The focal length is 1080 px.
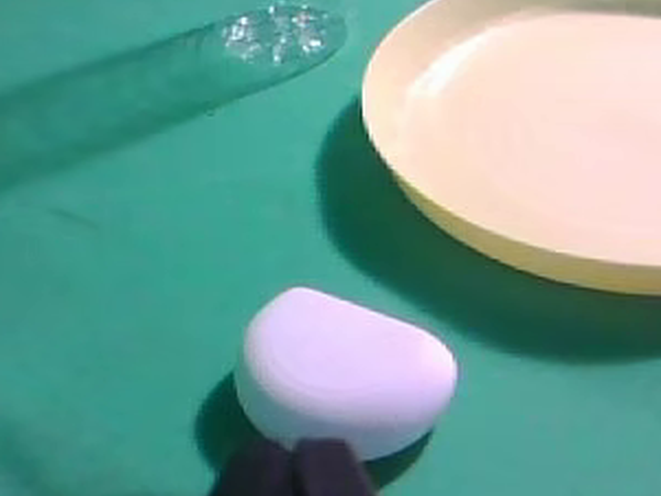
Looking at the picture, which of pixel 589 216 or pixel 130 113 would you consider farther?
pixel 130 113

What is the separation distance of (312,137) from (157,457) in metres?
0.15

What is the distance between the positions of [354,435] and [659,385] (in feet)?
0.29

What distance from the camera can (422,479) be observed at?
0.931 feet

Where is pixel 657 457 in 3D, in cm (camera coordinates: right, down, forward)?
(8.3, 5.3, 28.1)

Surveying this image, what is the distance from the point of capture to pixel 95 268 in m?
0.36

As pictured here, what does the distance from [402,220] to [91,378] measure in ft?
0.38

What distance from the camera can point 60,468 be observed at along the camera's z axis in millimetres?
302

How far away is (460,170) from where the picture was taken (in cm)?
37.0

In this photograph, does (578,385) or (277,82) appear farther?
(277,82)

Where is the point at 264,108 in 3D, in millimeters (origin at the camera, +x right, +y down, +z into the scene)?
(-26, -55, 422)

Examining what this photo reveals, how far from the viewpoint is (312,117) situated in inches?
16.25

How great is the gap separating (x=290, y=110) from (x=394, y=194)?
68 mm

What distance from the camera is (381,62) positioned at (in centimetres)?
39.4

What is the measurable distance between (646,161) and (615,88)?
0.04m

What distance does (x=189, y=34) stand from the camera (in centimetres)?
47.1

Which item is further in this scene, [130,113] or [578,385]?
[130,113]

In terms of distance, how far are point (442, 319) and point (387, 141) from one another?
7.3cm

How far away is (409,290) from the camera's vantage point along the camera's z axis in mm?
337

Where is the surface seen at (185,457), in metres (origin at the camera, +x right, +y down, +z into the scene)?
(-0.040, 0.058, 0.299)

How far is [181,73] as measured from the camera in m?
0.45
